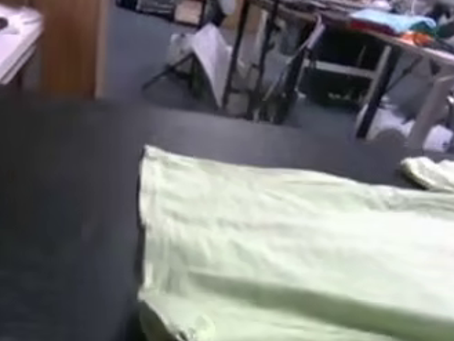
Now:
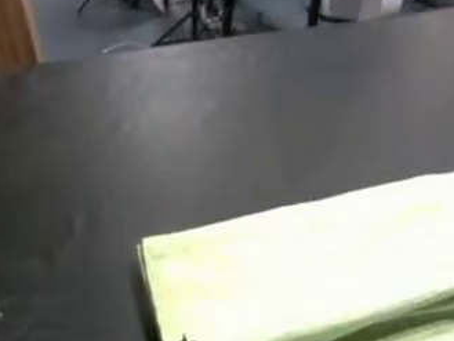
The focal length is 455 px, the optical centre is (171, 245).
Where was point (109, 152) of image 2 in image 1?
[136, 181]
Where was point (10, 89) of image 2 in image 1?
[64, 109]
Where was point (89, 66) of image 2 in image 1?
[140, 112]
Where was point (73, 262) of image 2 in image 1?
[71, 258]
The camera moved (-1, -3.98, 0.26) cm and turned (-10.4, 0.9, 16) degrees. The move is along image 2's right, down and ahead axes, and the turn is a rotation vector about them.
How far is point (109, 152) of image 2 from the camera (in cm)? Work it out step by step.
Same point in image 1: (136, 181)
Lens distortion: small
Without the rotation = (136, 181) rotated by (10.4, -0.9, -16) degrees = (98, 108)
Shift in y = 108 - 152 = -44 px
Pixels from centre = 108 - 245 = -137 px
Depth = (focal length · move down - pixels from centre · move ahead) / shift = (455 · (-3.98) - (-137) · 0.26) / (-44) = (-1810.9 - (-35.62)) / (-44) = -1775.28 / (-44) = 40.3 cm
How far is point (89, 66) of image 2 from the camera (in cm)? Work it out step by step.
Same point in image 1: (140, 112)
Lens distortion: small
Without the rotation = (140, 112) rotated by (10.4, -0.9, -16) degrees = (80, 33)
Shift in y = 33 - 66 = -33 px
Pixels from centre = 33 - 245 = -212 px
Depth = (focal length · move down - pixels from centre · move ahead) / shift = (455 · (-3.98) - (-212) · 0.26) / (-33) = (-1810.9 - (-55.12)) / (-33) = -1755.78 / (-33) = 53.2 cm
